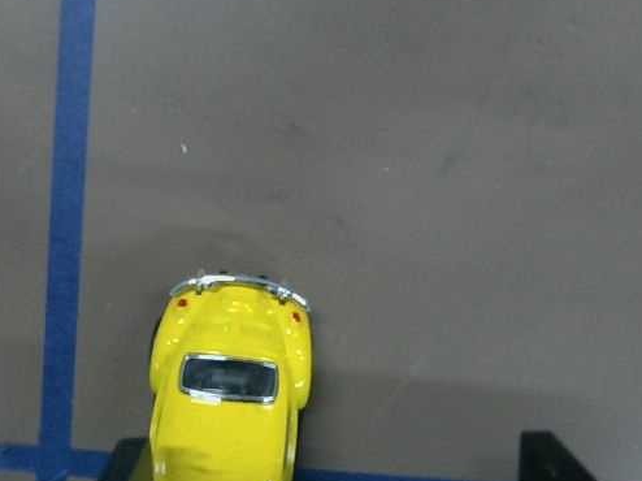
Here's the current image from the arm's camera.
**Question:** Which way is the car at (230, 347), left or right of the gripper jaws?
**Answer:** Left.

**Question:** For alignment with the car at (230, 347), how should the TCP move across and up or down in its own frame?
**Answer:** Left by 2.7 cm and up by 2.7 cm.

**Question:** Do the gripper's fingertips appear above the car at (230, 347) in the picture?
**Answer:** No.

